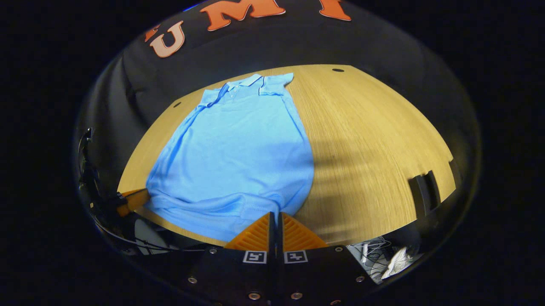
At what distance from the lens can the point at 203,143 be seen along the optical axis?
10.49 inches

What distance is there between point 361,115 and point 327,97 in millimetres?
104

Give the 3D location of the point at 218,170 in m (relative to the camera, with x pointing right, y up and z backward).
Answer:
(-0.091, -0.026, -0.213)

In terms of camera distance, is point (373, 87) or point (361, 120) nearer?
point (361, 120)

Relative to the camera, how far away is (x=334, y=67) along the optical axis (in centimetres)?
45.8

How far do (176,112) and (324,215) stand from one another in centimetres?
68.3

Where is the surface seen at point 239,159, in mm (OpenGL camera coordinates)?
(-55, -5, -220)

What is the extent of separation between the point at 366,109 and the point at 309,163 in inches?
8.41

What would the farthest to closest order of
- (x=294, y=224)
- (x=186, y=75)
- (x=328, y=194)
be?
(x=186, y=75) → (x=328, y=194) → (x=294, y=224)

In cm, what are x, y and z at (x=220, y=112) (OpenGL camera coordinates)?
(-14.5, 13.7, -33.7)

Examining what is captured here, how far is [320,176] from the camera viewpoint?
17.2cm

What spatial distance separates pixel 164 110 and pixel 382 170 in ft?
3.318

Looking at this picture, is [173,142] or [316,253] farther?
[173,142]

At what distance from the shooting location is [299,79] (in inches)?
15.64

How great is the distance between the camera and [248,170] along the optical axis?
7.97 inches

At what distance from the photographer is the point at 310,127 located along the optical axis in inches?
9.18

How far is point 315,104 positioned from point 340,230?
0.908ft

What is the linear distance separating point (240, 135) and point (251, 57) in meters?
0.547

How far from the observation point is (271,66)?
1.778 feet

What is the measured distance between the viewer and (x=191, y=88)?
61.0 centimetres

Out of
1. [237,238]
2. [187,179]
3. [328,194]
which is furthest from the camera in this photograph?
[187,179]

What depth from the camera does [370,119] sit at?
0.216 metres

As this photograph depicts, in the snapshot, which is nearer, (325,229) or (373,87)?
(325,229)
